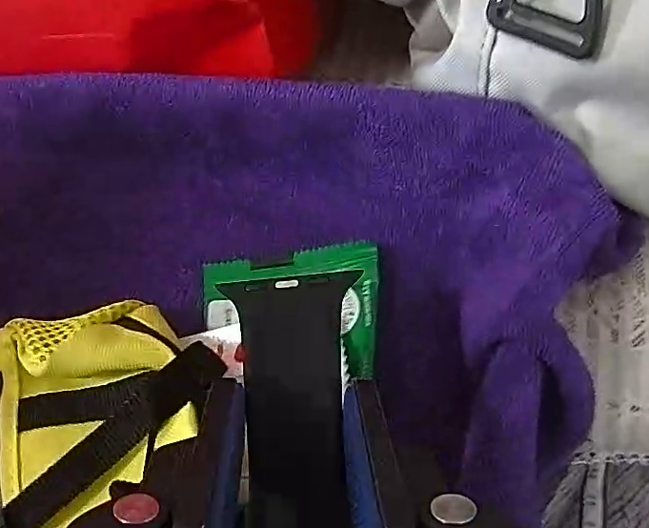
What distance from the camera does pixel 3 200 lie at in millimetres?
214

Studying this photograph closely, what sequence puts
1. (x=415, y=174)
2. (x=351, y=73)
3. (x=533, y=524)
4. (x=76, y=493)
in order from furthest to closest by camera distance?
(x=351, y=73) > (x=415, y=174) > (x=76, y=493) > (x=533, y=524)

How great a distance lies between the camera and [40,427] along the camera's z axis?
5.76 inches

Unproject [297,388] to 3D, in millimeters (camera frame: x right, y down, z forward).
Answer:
(-5, 25, 117)

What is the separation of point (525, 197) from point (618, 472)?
0.080 meters

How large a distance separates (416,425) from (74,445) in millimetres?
91

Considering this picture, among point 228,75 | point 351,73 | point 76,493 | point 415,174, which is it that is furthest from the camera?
point 351,73

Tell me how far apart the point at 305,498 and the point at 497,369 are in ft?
0.181

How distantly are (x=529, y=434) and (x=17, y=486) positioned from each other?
0.432 ft

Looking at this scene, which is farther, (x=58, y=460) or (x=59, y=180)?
(x=59, y=180)

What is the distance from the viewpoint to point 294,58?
210 mm

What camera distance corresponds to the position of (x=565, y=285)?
0.131 metres

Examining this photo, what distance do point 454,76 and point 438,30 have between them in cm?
1.9

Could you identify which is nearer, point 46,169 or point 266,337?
point 266,337

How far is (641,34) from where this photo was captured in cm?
13.0

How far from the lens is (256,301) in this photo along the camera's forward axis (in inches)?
4.93

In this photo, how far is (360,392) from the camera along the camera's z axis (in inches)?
4.38

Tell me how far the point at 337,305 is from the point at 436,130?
0.232 feet

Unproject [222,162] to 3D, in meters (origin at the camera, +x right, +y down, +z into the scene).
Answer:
(-0.035, -0.035, 0.197)

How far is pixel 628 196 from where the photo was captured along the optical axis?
0.170 m

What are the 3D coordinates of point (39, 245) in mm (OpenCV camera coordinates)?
(-106, -6, 201)

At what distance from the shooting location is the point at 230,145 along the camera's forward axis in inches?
7.61

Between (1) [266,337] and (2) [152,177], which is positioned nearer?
(1) [266,337]
